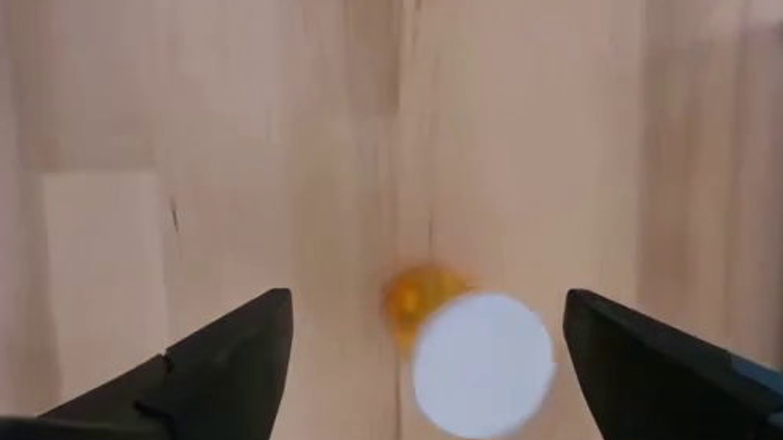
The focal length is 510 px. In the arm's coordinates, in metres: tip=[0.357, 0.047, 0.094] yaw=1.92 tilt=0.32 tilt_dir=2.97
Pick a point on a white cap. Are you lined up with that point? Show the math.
White cap: at (482, 369)
Going straight down, the gripper lands at: (372, 245)
Offset right in the picture ≈ 0.025 m
Offset up in the picture ≈ -0.030 m
Picture right, in the arm's axes = (cos(yaw), sin(yaw)) = (cos(1.92), sin(1.92)) = (-0.342, 0.940)
Picture up, in the arm's axes = (-sin(yaw), cos(yaw)) = (-0.940, -0.342)
Move = offset right * picture right + offset up * picture up = 0.025 * (-0.342, 0.940) + (-0.030) * (-0.940, -0.342) = (0.020, 0.034) m
New position = tip + move = (0.357, 0.047) + (0.020, 0.034) = (0.377, 0.081) m
Distance to move = sqrt(0.020^2 + 0.034^2) = 0.039 m
Lined up (within 0.02 m)? 0.039 >= 0.02, so no
